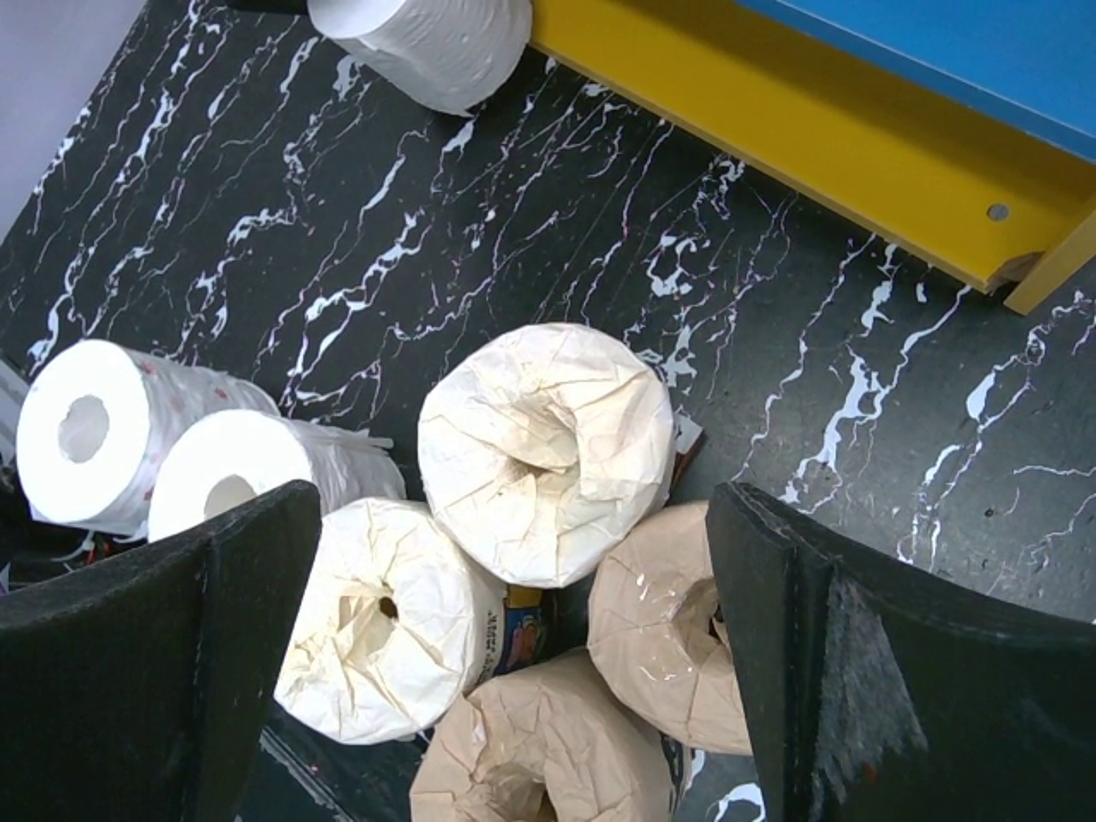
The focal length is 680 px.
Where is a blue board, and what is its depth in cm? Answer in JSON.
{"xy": [1011, 59], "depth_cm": 23.9}
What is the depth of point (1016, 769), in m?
0.059
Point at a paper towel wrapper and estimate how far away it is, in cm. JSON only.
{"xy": [545, 435], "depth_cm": 30.7}
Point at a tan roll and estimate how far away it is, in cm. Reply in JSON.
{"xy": [656, 651], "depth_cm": 26.9}
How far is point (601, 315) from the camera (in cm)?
42.4
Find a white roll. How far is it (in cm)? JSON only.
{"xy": [237, 454], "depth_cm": 36.6}
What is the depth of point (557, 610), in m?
0.395
